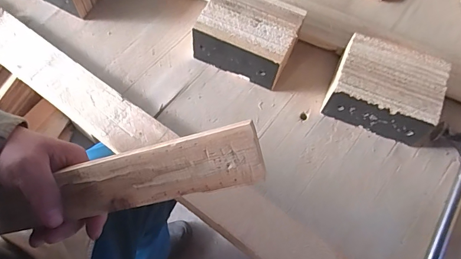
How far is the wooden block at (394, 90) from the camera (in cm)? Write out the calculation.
Endpoints: (334, 74), (442, 110)
Actual size ~ 14.0 cm
Apparent size = sqrt((442 - 334)**2 + (110 - 74)**2) = 114 px
Focal length ~ 360 px
Distance from the camera = focal length * actual size / apparent size = 360 * 14.0 / 114 = 44.2 cm
